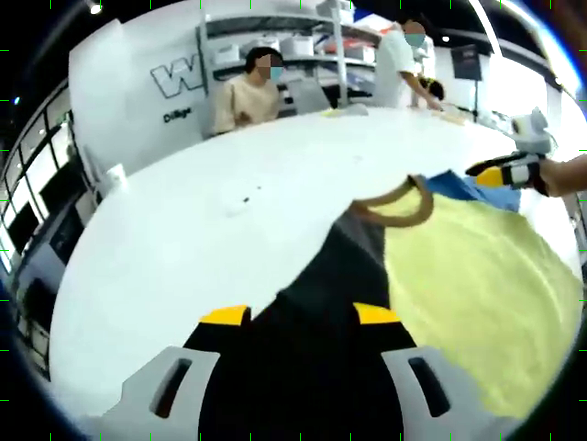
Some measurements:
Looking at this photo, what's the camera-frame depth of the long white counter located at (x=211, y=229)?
26.0 cm

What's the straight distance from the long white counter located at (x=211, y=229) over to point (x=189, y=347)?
21.8 cm

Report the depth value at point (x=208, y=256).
21.8 cm

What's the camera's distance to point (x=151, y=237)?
25.5 cm

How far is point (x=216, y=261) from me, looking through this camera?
21.2 cm

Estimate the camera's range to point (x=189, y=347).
6.1 cm

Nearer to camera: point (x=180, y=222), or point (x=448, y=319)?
Point (x=448, y=319)

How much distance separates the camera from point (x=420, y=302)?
13.6 cm

